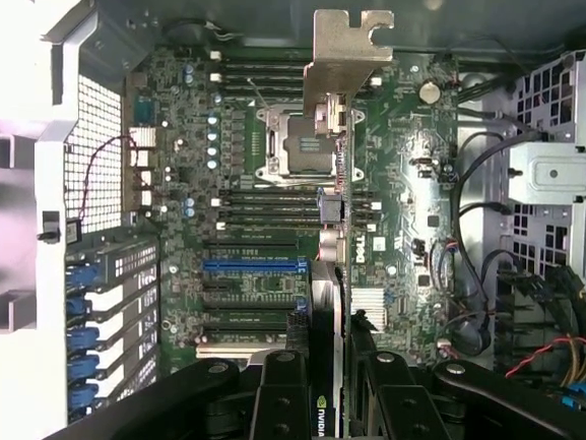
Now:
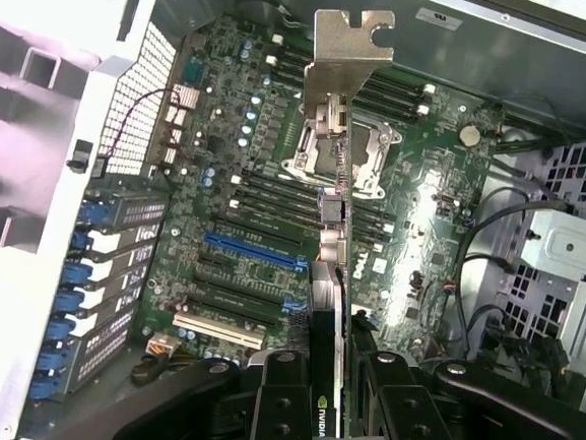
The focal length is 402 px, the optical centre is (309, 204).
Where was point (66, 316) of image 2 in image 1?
[87, 381]
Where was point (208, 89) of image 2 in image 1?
[164, 124]
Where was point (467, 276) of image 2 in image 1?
[467, 229]
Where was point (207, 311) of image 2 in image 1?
[227, 335]
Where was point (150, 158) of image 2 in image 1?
[127, 205]
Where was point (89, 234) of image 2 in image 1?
[86, 297]
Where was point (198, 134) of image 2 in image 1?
[167, 169]
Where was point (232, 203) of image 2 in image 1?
[218, 226]
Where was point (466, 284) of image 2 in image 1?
[468, 236]
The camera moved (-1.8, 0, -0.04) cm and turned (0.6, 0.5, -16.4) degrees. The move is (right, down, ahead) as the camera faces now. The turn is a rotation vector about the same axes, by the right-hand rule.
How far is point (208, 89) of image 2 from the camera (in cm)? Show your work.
Match in image 1: (164, 124)
Lens distortion: small
Corrected for the turn = (164, 124) rotated by (-0.6, -0.5, 16.4) degrees = (188, 90)
Parallax in x = 188 - 208 = -20 px
Pixels from centre = 188 - 309 = -121 px
Depth = (focal length × move right - pixels from centre × move ahead) / parallax = (402 × (-1.8) - (-121) × (-0.04)) / (-20) = (-723.6 - 4.84) / (-20) = -728.44 / (-20) = 36.4 cm
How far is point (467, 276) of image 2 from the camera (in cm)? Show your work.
Match in image 1: (467, 229)
Lens distortion: small
Corrected for the turn = (467, 229) rotated by (-0.6, -0.5, 16.4) degrees = (449, 276)
Parallax in x = 449 - 467 = -18 px
Pixels from centre = 449 - 309 = 140 px
Depth = (focal length × move right - pixels from centre × move ahead) / parallax = (402 × (-1.8) - 140 × (-0.04)) / (-18) = (-723.6 - (-5.6)) / (-18) = -718 / (-18) = 39.9 cm
